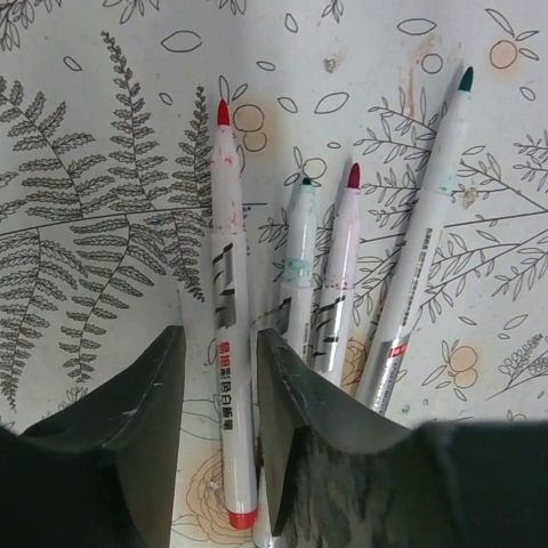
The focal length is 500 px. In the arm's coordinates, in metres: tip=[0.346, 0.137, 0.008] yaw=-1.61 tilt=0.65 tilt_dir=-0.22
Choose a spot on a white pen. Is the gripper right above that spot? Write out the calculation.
White pen: pixel (402, 303)
Spot straight below the gripper: (220, 338)
Offset right in the image ≈ 0.057 m
Offset up in the image ≈ 0.009 m
Image right, in the arm's axes = (cos(yaw), sin(yaw)) = (cos(-1.61), sin(-1.61)) = (-0.039, -0.999)
Image up, in the arm's axes = (-sin(yaw), cos(yaw)) = (0.999, -0.039)
Move = offset right × image right + offset up × image up = 0.057 × (-0.039, -0.999) + 0.009 × (0.999, -0.039) = (0.007, -0.057) m
New position = tip + move = (0.346, 0.137) + (0.007, -0.057) = (0.353, 0.080) m
Distance to move = √(0.007² + (-0.057)²) = 0.057 m
Lined up (within 0.02 m)? 0.057 ≥ 0.02, so no
